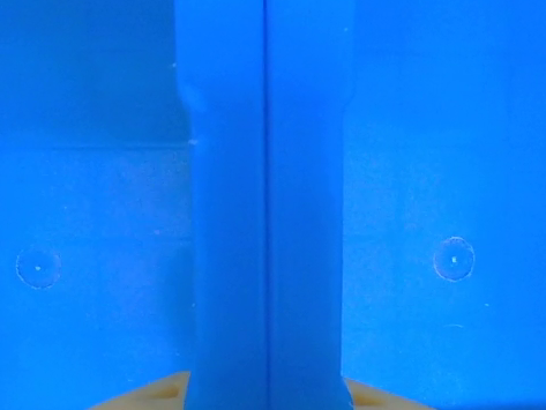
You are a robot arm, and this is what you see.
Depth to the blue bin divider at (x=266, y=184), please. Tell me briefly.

Somewhere near 5.6 centimeters.

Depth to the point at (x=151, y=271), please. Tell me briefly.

I'd estimate 11.0 centimeters.

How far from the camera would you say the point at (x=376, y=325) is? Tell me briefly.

Estimated at 11.4 centimeters.

